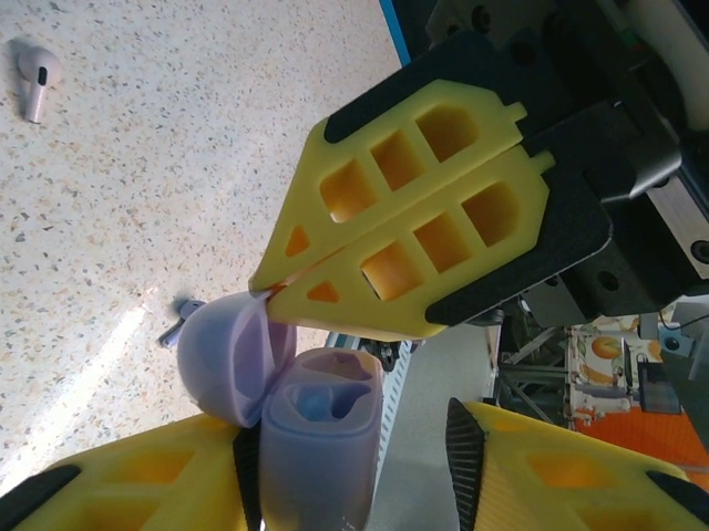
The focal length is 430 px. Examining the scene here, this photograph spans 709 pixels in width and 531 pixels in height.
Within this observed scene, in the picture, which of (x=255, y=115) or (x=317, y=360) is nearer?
(x=317, y=360)

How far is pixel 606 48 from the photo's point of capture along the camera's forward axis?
0.085m

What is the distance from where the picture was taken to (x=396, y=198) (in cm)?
8.6

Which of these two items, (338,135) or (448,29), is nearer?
(338,135)

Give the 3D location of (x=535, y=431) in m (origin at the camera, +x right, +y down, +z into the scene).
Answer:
(0.032, 0.029, 0.075)

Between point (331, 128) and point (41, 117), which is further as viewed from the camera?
point (41, 117)

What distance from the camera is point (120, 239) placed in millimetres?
222

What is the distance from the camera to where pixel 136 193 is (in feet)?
0.760

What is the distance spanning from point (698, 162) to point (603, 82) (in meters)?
0.029

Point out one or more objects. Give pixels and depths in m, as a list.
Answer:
- lilac charging case [316,444]: 0.067 m

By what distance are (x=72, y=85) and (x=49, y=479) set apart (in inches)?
8.15

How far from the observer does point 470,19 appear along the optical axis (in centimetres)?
10.7

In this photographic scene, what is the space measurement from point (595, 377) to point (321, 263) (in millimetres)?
3825

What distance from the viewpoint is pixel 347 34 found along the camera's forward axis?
1.456 ft

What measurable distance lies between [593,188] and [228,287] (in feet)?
0.799

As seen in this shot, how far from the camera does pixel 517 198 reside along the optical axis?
0.084 m

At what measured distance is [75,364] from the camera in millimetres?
200

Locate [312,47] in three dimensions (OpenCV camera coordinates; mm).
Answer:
(-37, -197, 387)
